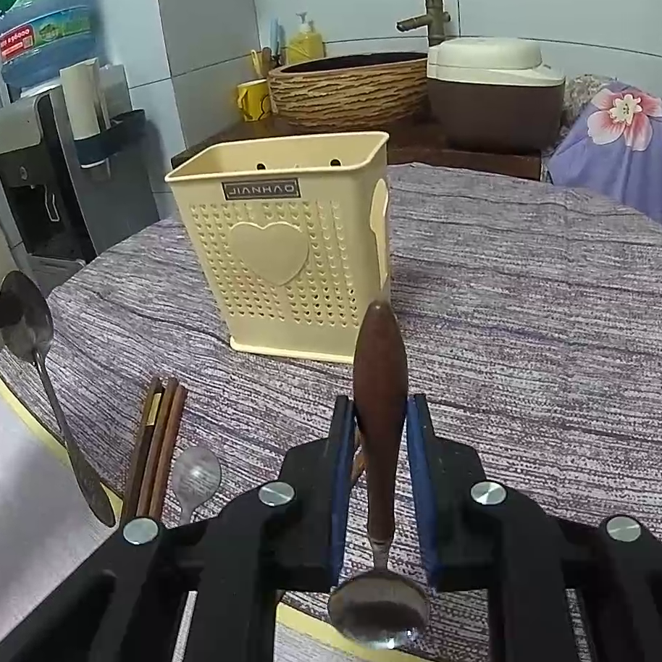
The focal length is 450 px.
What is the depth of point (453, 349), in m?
0.34
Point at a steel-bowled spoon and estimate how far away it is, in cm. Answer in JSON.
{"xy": [379, 607], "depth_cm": 9.4}
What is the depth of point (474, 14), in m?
0.96
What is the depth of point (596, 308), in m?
0.35
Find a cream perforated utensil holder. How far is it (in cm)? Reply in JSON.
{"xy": [287, 221], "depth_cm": 26.7}
